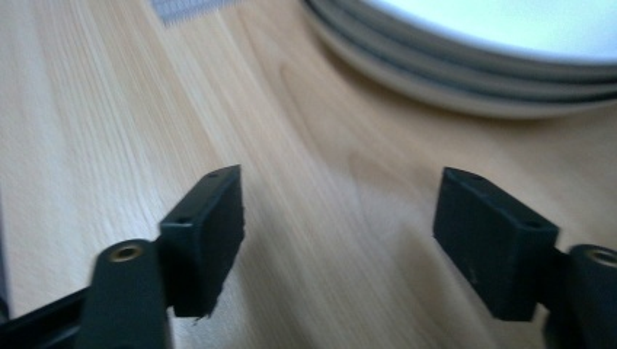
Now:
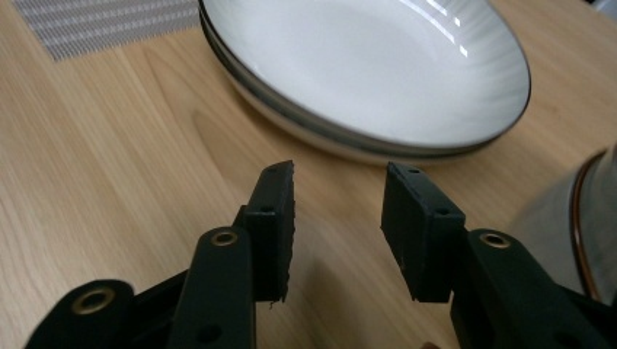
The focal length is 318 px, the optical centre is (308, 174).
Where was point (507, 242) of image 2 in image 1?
on the gripper
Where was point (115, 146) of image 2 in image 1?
[210, 96]
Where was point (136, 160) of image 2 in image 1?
[227, 110]
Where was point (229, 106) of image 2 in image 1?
[316, 58]
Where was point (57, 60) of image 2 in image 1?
[166, 22]
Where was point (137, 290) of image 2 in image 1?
hidden
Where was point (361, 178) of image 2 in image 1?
[461, 133]
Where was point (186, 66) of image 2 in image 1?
[276, 20]
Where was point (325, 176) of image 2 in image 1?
[417, 130]
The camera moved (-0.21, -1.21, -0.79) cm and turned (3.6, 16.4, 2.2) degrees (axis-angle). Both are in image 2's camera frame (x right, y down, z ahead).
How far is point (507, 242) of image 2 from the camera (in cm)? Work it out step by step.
In image 1: it moves with the camera, so can't triangulate
Depth by eye: about 6.7 cm
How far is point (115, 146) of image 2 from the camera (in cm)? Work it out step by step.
In image 1: (210, 96)
Lens distortion: small
With the camera's turn undone = (210, 96) rotated by (-3.6, -16.4, -2.2) degrees = (97, 113)
Parallax in y = 113 - 146 = -33 px
Pixels from centre = 113 - 174 = -61 px
Depth = (focal length * move down - pixels from centre * move ahead) / parallax = (318 * (-1.21) - (-61) * (-0.79)) / (-33) = (-384.78 - 48.19) / (-33) = -432.97 / (-33) = 13.1 cm
